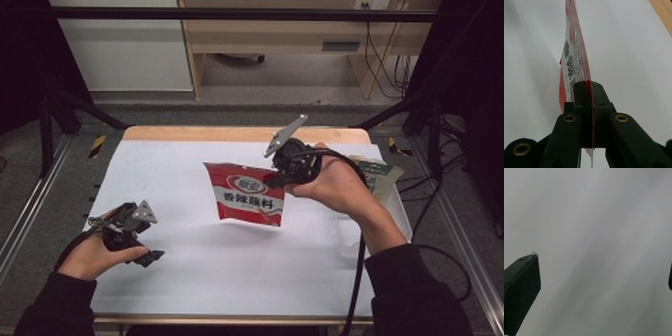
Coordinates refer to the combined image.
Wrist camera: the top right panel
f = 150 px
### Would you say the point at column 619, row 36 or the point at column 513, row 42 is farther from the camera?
point at column 619, row 36

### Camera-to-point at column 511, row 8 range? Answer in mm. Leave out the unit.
336

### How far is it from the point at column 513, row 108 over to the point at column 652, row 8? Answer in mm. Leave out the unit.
413

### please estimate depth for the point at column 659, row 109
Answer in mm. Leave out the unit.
327

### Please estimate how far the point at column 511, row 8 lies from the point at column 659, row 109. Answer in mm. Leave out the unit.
398

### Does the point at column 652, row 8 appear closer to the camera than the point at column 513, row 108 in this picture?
nope

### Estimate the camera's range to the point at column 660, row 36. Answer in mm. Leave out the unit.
386

